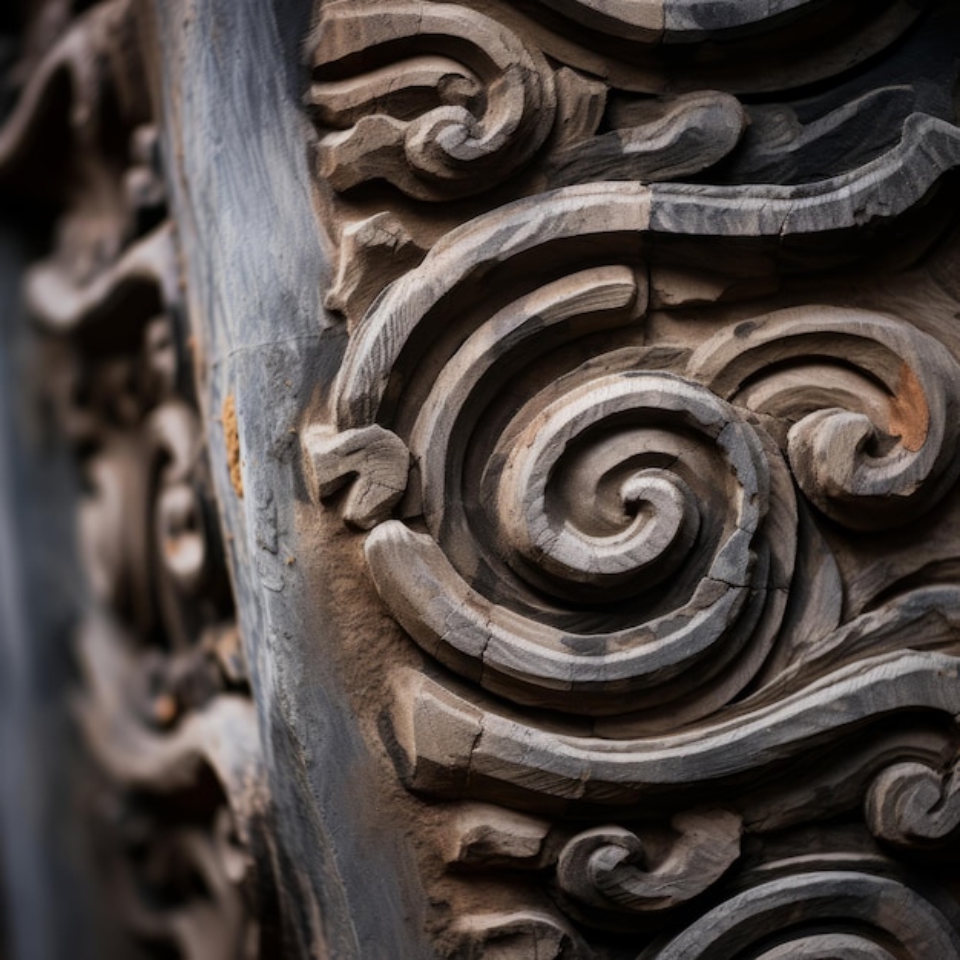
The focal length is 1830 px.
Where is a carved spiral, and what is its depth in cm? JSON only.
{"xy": [578, 520], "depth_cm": 73.0}
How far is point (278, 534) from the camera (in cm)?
72.3
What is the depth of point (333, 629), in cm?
72.0
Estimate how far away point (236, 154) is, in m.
0.76
